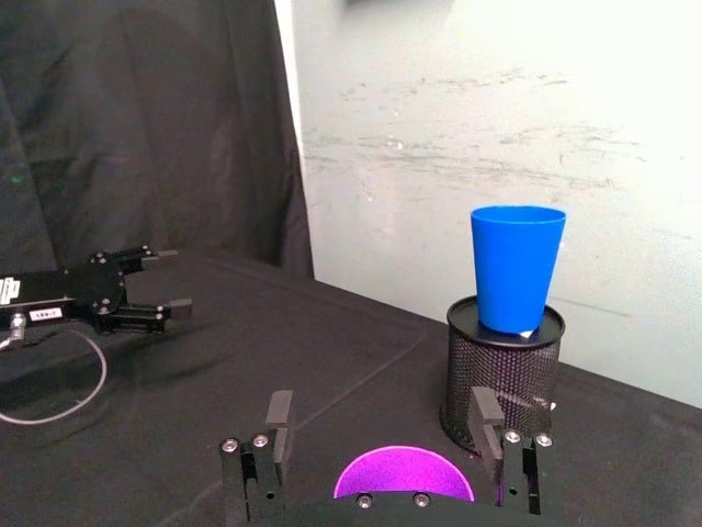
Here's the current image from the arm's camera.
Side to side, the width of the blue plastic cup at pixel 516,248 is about 5.1cm.
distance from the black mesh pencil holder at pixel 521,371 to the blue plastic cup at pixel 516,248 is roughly 8.6cm
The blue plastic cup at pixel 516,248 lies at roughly 28.2cm from the camera.
